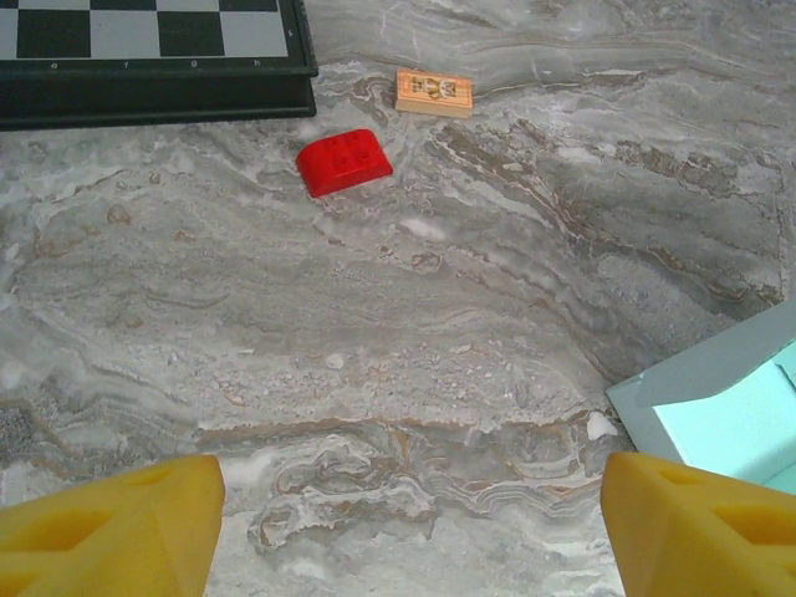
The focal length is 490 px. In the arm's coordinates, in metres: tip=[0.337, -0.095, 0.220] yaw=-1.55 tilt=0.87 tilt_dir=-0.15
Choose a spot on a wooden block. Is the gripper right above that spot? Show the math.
Wooden block: at (435, 93)
Where the gripper would land: (340, 501)
Gap right in the image ≈ 0.057 m
Gap up in the image ≈ 0.293 m
Image right, in the arm's axes = (cos(yaw), sin(yaw)) = (cos(-1.55), sin(-1.55)) = (0.021, -1.000)
Image up, in the arm's axes = (-sin(yaw), cos(yaw)) = (1.000, 0.021)
Move = gap right × image right + gap up × image up = 0.057 × (0.021, -1.000) + 0.293 × (1.000, 0.021) = (0.294, -0.051) m
Goal = tip + move = (0.337, -0.095) + (0.294, -0.051) = (0.631, -0.146) m
Distance to move = √(0.294² + (-0.051)²) = 0.298 m
Lined up (within 0.02 m)? 0.298 ≥ 0.02, so no
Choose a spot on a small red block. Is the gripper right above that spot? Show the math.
Small red block: at (338, 162)
Where the gripper would land: (340, 501)
Gap right in the image ≈ -0.015 m
Gap up in the image ≈ 0.215 m
Image right, in the arm's axes = (cos(yaw), sin(yaw)) = (cos(-1.55), sin(-1.55)) = (0.021, -1.000)
Image up, in the arm's axes = (-sin(yaw), cos(yaw)) = (1.000, 0.021)
Move = gap right × image right + gap up × image up = -0.015 × (0.021, -1.000) + 0.215 × (1.000, 0.021) = (0.215, 0.020) m
Goal = tip + move = (0.337, -0.095) + (0.215, 0.020) = (0.552, -0.075) m
Distance to move = √(0.215² + 0.020²) = 0.216 m
Lined up (within 0.02 m)? 0.216 ≥ 0.02, so no
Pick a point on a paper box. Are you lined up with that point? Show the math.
Paper box: at (712, 409)
Where the gripper would land: (340, 501)
Gap right in the image ≈ 0.257 m
Gap up in the image ≈ 0.060 m
Image right, in the arm's axes = (cos(yaw), sin(yaw)) = (cos(-1.55), sin(-1.55)) = (0.021, -1.000)
Image up, in the arm's axes = (-sin(yaw), cos(yaw)) = (1.000, 0.021)
Move = gap right × image right + gap up × image up = 0.257 × (0.021, -1.000) + 0.060 × (1.000, 0.021) = (0.065, -0.256) m
Goal = tip + move = (0.337, -0.095) + (0.065, -0.256) = (0.402, -0.351) m
Distance to move = √(0.065² + (-0.256)²) = 0.264 m
Lined up (within 0.02 m)? 0.264 ≥ 0.02, so no
